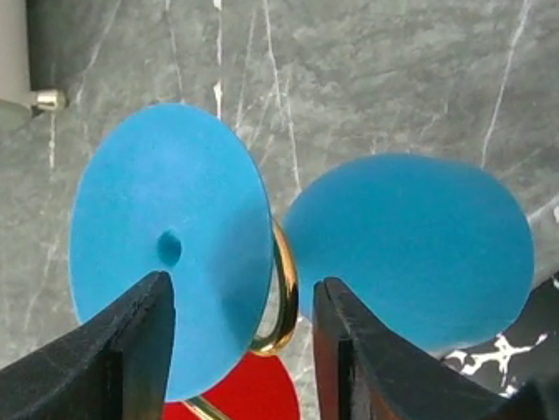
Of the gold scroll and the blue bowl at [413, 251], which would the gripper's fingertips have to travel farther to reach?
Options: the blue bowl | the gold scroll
the blue bowl
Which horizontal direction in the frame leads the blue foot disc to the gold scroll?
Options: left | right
right
